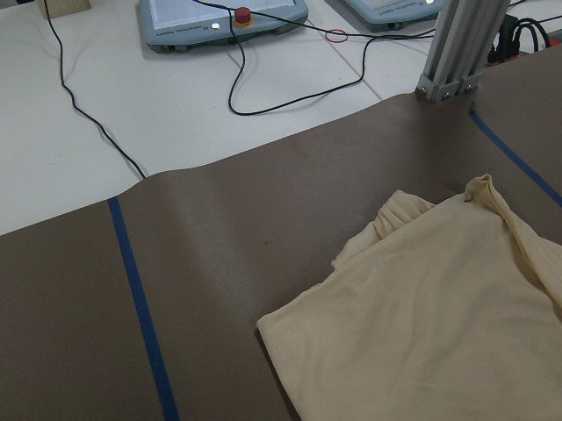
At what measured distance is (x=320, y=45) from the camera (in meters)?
0.729

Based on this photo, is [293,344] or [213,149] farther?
[213,149]

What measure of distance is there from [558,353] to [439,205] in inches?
5.89

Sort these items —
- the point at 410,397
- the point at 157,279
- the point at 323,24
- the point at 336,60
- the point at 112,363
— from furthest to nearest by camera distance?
the point at 323,24 → the point at 336,60 → the point at 157,279 → the point at 112,363 → the point at 410,397

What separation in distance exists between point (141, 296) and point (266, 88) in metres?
0.430

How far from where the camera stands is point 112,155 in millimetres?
589

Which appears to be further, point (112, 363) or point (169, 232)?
point (169, 232)

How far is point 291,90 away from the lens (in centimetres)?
66.2

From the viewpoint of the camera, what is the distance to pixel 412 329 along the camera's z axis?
0.326m

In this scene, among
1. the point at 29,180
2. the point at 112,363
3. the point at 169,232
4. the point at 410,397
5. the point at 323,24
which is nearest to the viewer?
the point at 410,397

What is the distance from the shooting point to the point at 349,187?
411 millimetres

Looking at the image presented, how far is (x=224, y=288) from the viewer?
13.85 inches

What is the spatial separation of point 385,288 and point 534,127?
10.67 inches

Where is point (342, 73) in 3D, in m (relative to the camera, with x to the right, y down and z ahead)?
(0.101, -0.234, 0.683)

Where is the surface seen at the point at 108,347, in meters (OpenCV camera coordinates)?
(-0.138, 0.108, 0.326)

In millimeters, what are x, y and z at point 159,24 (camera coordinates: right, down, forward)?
(-217, -335, 726)

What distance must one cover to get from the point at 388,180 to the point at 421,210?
0.156ft

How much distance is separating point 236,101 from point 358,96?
19.4 cm

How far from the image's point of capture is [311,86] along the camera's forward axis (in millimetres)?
667

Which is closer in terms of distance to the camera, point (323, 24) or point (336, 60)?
point (336, 60)

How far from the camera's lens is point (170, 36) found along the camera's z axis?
0.705 metres

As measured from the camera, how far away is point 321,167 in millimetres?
426

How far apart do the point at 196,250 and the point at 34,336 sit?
0.147m
